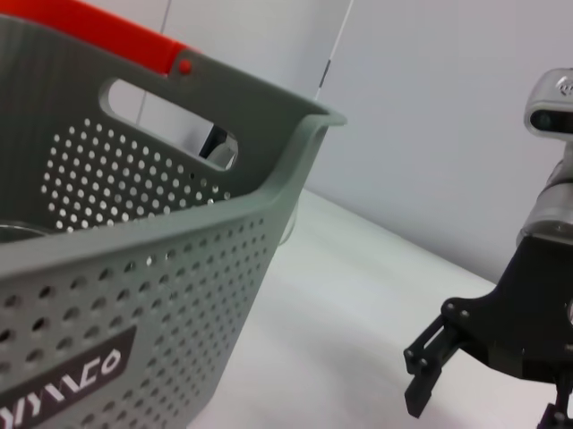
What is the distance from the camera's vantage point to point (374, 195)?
2.820ft

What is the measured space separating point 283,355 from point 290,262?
0.180 m

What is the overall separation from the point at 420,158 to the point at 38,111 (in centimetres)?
58.1

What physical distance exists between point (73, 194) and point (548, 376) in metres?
0.325

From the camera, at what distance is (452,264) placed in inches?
30.87

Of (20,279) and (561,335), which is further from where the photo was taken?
(561,335)

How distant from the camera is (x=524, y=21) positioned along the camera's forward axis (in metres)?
0.748

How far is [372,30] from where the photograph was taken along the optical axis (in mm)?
827

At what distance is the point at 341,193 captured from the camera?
880 millimetres

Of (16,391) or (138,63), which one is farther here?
(138,63)

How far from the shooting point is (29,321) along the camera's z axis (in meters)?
0.141

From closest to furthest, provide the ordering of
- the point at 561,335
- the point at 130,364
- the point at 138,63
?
the point at 130,364 < the point at 561,335 < the point at 138,63

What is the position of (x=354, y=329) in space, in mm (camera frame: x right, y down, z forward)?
(66, 101, 492)

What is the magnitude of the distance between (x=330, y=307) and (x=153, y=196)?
220 mm

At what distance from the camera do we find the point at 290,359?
41.0 cm

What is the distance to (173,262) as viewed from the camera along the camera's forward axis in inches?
7.57

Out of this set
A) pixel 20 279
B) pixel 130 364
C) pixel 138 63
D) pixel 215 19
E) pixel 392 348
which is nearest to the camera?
pixel 20 279

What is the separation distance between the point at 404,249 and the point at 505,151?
201 mm

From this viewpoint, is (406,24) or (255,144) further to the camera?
(406,24)

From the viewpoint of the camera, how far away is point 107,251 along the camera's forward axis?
143 millimetres

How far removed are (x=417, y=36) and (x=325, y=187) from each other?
265 millimetres

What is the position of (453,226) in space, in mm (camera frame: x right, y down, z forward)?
(259, 13, 821)

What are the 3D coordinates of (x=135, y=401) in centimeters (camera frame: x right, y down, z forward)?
(-5.7, 7.3, 21.7)
